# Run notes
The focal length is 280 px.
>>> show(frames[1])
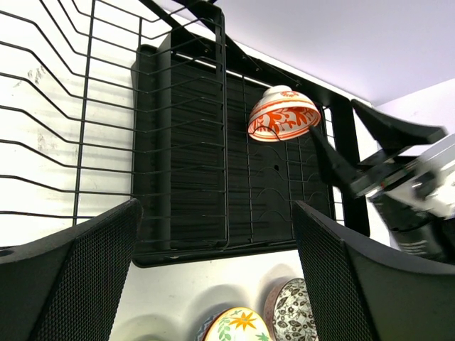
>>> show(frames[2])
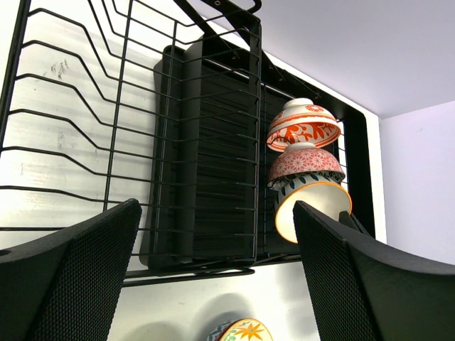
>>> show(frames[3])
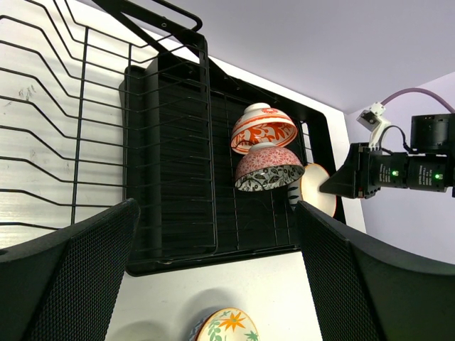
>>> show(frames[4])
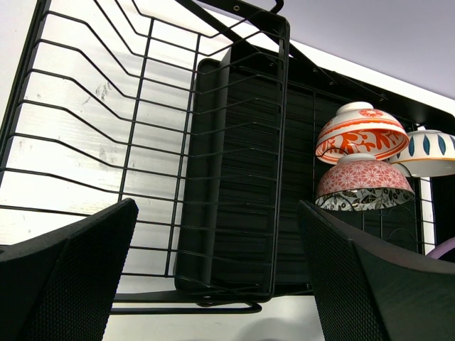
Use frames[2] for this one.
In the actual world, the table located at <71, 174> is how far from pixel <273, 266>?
about 0.363 m
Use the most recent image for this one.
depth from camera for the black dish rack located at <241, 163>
about 0.383 m
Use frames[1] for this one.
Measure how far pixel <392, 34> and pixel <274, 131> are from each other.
about 0.319 m
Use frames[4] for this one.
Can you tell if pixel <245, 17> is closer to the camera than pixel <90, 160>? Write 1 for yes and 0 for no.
1
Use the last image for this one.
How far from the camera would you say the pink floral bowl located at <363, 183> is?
about 0.308 m
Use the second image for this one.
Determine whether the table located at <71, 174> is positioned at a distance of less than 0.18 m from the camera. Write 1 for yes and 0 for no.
0
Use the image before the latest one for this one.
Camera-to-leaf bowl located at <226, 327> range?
about 0.425 m
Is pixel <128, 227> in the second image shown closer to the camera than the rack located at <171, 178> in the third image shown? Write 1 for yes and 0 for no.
1
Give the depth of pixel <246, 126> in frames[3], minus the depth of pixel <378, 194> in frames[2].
-0.366 m
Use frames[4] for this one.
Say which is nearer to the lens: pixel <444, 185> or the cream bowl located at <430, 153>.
the cream bowl located at <430, 153>
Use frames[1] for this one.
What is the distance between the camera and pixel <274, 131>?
about 0.496 m
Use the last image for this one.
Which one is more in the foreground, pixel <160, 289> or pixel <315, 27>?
pixel <160, 289>
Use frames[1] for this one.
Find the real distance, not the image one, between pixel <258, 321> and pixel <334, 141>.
about 0.391 m
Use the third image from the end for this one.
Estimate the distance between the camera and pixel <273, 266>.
about 0.504 m
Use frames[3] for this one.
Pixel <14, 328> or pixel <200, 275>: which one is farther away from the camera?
pixel <200, 275>
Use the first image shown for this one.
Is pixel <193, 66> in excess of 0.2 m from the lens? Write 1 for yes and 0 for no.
1
